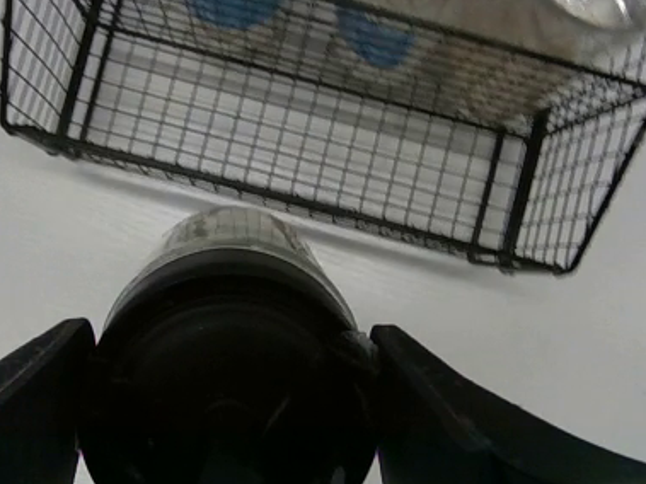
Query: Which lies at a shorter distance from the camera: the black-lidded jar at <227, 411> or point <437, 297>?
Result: the black-lidded jar at <227, 411>
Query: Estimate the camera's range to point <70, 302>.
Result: Point <70, 302> sits about 38.7 cm away.
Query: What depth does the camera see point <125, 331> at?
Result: I'd say 12.2 cm.
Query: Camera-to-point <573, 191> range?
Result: It's 41.8 cm away.
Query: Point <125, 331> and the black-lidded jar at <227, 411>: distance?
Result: Roughly 2.5 cm in a straight line.
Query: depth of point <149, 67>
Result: Point <149, 67> sits about 39.6 cm away.
